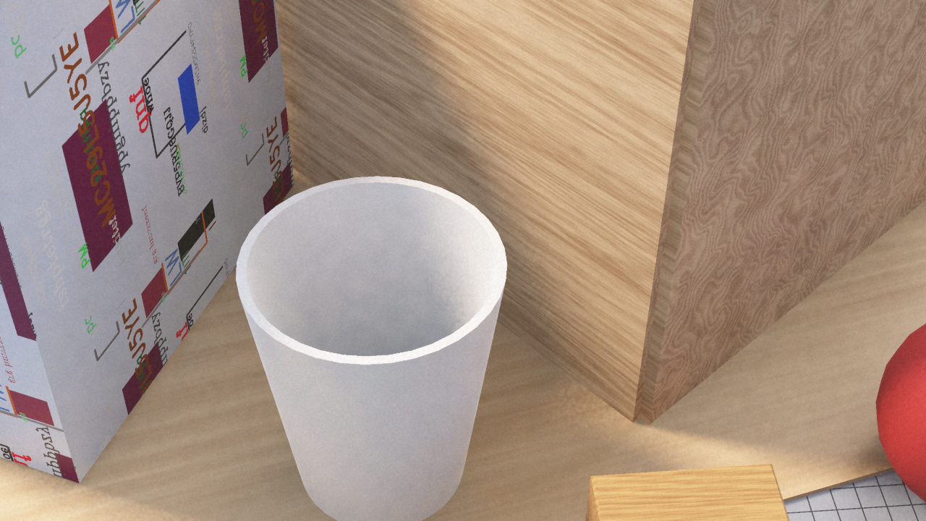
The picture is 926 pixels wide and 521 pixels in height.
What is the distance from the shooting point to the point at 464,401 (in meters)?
0.42

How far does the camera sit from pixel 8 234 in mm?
390

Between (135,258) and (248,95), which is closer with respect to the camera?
(135,258)

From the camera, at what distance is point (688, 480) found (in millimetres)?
402

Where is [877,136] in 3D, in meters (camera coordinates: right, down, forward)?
(0.151, -0.045, 0.502)

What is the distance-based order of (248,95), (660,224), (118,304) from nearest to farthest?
1. (660,224)
2. (118,304)
3. (248,95)

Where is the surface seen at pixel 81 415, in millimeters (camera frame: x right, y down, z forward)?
(-127, 52, 457)

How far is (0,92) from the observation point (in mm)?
370

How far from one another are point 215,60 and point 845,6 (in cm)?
21.4

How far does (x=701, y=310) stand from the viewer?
0.47 metres

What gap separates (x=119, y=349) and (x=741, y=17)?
235 millimetres

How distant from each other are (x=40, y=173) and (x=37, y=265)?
0.096 feet

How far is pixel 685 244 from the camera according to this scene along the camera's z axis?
17.04 inches

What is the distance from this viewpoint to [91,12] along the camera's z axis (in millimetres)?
402

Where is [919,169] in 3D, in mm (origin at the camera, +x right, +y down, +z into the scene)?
(183, -36, 553)

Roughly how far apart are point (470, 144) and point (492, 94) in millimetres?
29

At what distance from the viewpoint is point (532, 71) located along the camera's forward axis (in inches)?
17.14

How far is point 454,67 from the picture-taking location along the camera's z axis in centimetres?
46.6

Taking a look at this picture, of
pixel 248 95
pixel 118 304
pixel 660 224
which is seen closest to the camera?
pixel 660 224

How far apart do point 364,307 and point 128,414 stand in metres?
0.10

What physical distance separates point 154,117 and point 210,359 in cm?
10.2

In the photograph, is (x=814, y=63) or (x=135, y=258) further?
(x=135, y=258)

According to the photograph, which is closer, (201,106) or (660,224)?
(660,224)
